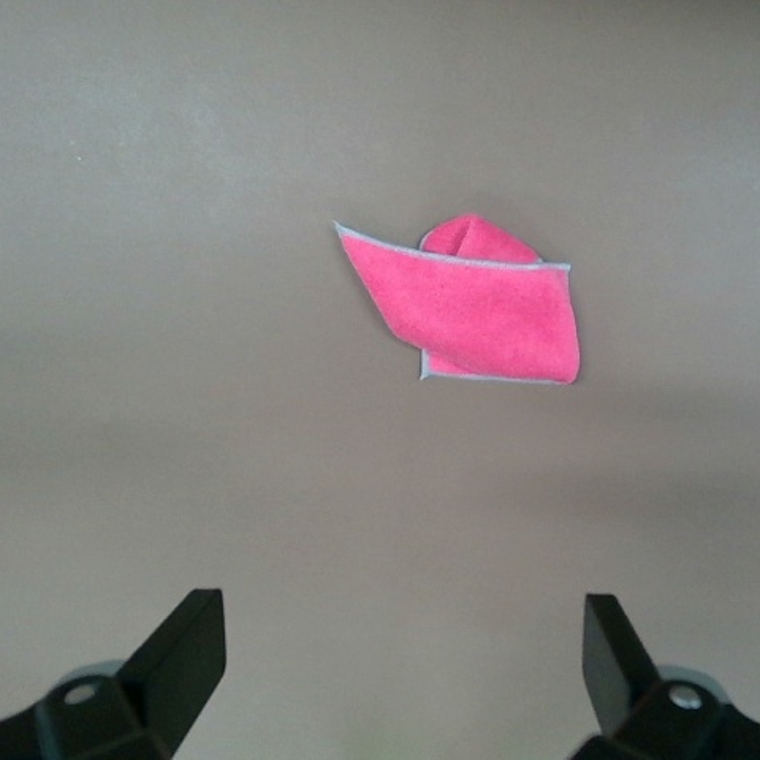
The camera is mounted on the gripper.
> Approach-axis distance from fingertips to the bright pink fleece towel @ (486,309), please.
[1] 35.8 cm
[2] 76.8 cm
1
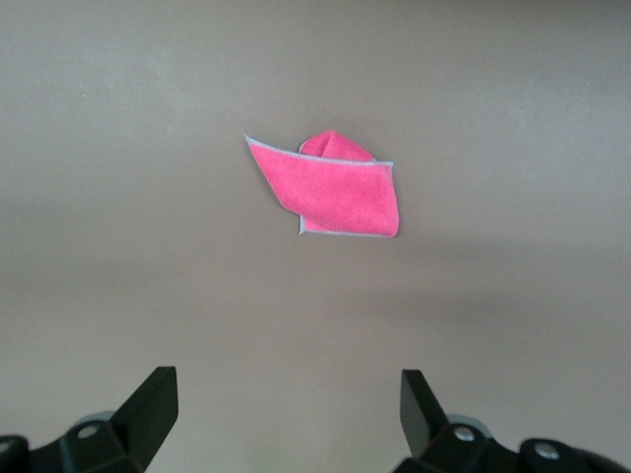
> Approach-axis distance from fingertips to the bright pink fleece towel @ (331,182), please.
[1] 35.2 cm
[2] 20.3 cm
1
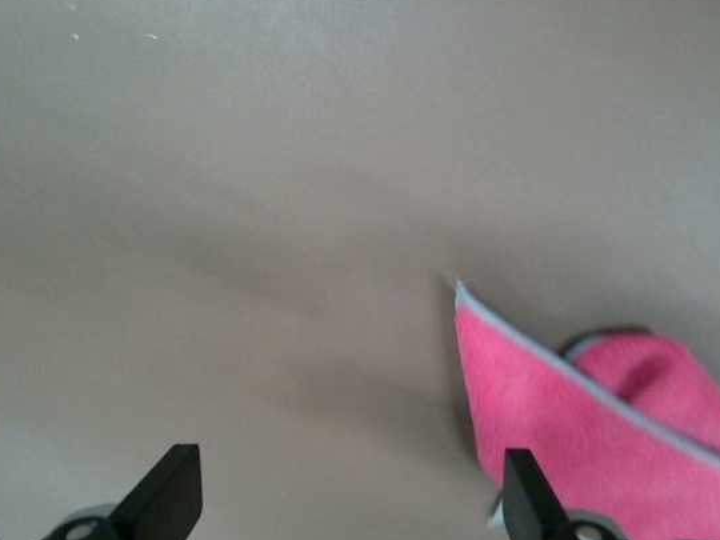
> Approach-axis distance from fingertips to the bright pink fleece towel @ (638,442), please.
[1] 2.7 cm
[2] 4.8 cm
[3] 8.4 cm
3
